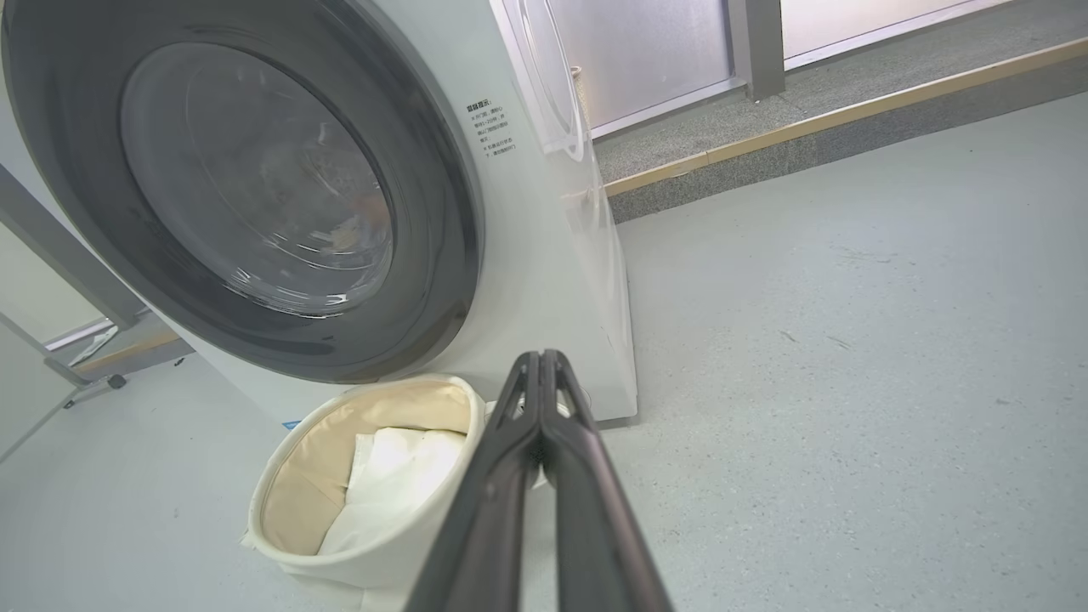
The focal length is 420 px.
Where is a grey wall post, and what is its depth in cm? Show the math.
Location: (765, 58)
Edges: (732, 50), (782, 47)
Apparent size = √((782 − 732)² + (50 − 47)²) = 50 px
Real size ≈ 12.1 cm
Depth = focal length × real size ÷ apparent size = 420 × 12.1 ÷ 50 = 101.6 cm
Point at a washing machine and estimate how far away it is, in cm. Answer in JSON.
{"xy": [255, 117], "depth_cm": 41.2}
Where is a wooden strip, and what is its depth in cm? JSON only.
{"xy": [904, 99], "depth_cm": 88.2}
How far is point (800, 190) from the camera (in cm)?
93.0
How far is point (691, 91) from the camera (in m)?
1.190
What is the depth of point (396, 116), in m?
0.331
